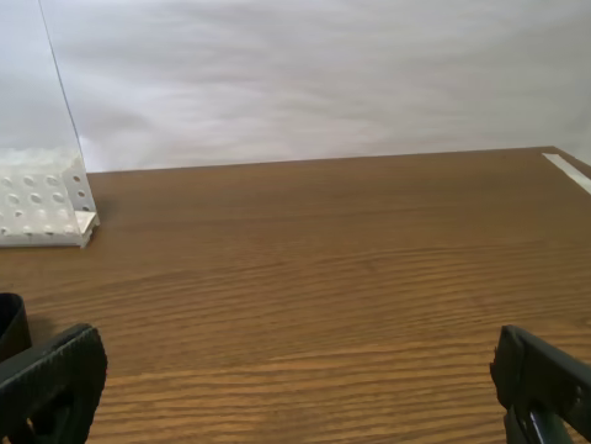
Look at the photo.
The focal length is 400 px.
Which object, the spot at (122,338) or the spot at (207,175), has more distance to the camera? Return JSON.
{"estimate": "spot at (207,175)"}
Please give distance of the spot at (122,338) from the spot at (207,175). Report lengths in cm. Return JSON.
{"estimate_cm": 31.3}
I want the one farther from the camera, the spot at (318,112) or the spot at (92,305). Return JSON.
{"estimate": "spot at (318,112)"}
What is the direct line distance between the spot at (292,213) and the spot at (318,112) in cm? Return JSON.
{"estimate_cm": 19.3}
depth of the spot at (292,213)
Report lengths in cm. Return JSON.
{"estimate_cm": 50.2}
